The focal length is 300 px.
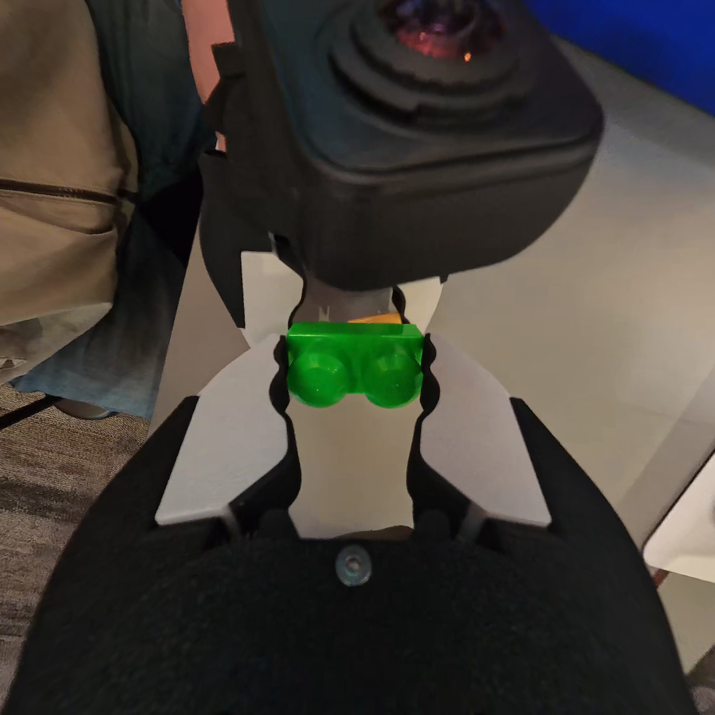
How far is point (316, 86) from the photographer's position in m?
0.04

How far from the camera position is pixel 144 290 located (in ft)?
1.20

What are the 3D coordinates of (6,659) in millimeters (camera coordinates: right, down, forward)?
(-1409, 1212, 1203)

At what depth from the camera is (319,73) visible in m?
0.04

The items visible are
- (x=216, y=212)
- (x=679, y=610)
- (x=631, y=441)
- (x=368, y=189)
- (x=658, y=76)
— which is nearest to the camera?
(x=368, y=189)

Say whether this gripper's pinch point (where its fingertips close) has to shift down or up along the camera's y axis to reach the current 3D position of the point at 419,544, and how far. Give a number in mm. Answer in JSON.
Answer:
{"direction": "down", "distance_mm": 42}

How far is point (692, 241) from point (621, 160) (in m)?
0.10

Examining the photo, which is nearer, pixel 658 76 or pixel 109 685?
pixel 109 685

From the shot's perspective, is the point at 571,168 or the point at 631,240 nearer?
the point at 571,168

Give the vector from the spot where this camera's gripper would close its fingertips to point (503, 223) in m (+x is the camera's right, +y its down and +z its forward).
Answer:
(0.022, -0.010, -0.100)

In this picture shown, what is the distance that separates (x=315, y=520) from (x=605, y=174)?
0.38 m

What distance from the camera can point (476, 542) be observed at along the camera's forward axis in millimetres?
65

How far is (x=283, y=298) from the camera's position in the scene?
0.14 m

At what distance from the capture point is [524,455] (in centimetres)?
7.2

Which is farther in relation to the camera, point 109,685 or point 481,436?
point 481,436

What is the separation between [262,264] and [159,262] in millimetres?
339

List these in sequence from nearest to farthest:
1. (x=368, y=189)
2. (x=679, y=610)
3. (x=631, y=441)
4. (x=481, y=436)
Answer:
(x=368, y=189)
(x=481, y=436)
(x=631, y=441)
(x=679, y=610)

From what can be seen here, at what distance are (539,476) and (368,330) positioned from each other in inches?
3.28

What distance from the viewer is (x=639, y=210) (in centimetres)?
24.0

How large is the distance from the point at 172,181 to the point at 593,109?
1.596ft

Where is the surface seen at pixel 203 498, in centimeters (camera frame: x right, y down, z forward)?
(-3.2, 3.0, 6.3)

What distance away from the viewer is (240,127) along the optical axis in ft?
0.29

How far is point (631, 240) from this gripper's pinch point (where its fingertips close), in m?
0.26

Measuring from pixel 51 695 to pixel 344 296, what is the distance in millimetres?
192

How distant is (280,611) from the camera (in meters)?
0.04

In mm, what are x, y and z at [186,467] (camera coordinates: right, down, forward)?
(-39, 25, 69)

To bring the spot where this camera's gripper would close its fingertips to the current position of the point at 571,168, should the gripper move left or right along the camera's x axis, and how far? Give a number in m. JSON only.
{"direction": "right", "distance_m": 0.029}
